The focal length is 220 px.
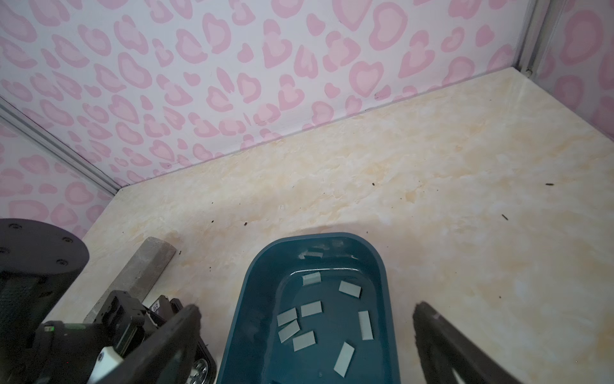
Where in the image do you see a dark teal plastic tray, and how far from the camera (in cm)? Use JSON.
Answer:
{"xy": [316, 237], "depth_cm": 26.0}

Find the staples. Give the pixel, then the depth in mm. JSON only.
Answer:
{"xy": [310, 309], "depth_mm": 268}

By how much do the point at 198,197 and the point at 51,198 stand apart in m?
0.503

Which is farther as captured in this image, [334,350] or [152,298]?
[152,298]

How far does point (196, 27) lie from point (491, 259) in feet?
1.970

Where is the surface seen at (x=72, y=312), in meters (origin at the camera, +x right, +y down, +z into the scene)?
(-0.479, 0.231, 0.441)

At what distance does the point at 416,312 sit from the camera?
0.296ft

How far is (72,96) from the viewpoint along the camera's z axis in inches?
21.63

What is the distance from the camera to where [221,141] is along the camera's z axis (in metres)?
0.619

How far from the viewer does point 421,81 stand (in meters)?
0.473

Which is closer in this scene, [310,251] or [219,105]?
[310,251]

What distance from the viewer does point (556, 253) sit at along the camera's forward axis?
222 millimetres

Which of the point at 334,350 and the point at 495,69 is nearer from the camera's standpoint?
the point at 334,350

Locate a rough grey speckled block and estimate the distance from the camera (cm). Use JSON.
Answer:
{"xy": [146, 266], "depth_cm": 39.0}

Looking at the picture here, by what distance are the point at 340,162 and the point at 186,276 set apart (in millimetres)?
346

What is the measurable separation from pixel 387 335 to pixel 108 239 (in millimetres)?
700

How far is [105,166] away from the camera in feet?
2.352

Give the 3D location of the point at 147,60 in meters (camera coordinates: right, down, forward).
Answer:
(-0.350, -0.275, 0.477)

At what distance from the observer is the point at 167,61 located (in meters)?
0.476

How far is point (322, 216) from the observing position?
0.359 metres
